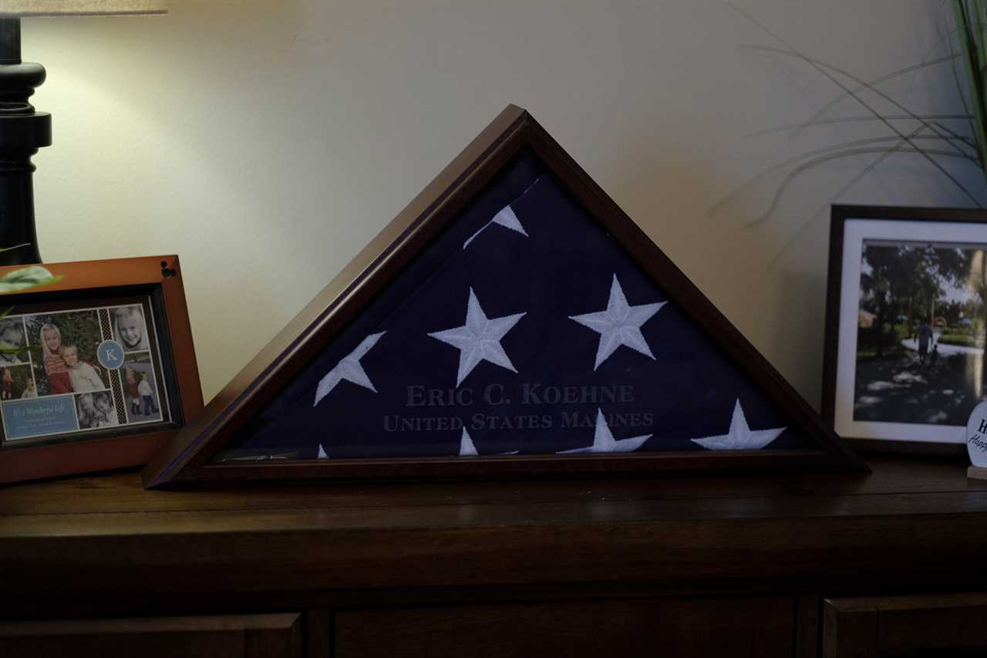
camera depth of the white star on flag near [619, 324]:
1.373m
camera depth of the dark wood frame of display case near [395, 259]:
1.325m
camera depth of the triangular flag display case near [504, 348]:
1.358m
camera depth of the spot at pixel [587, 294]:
1.370m
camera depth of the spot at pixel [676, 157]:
1.635m
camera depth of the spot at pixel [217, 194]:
1.561m
